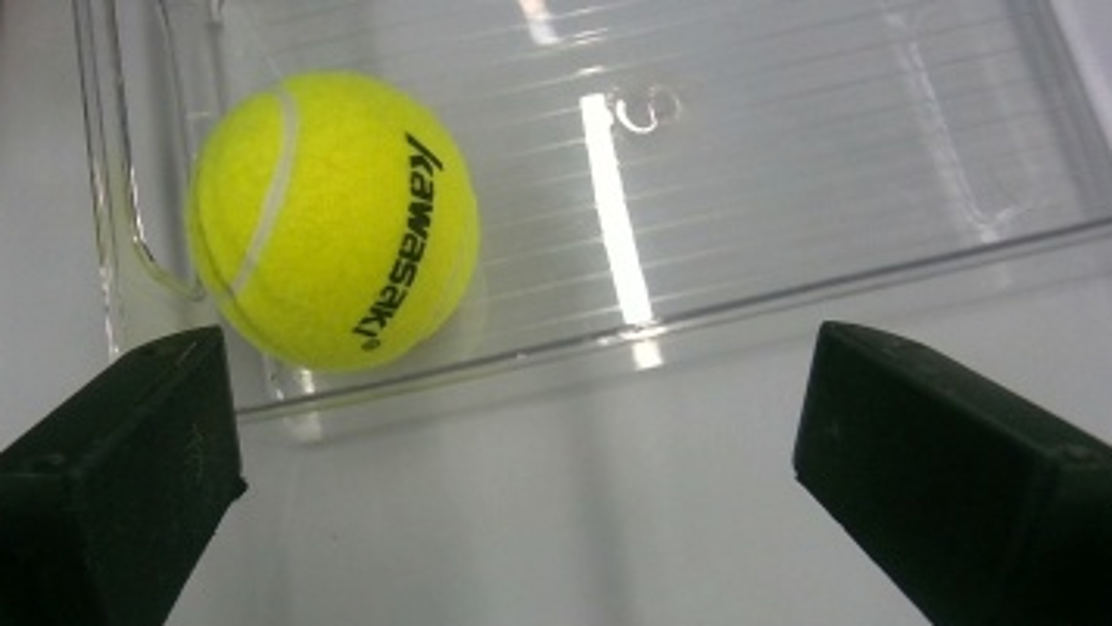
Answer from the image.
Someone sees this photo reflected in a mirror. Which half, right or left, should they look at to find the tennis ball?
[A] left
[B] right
[B] right
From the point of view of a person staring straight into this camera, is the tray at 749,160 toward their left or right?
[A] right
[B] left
[B] left
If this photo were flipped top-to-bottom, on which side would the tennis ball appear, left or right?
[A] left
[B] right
[A] left
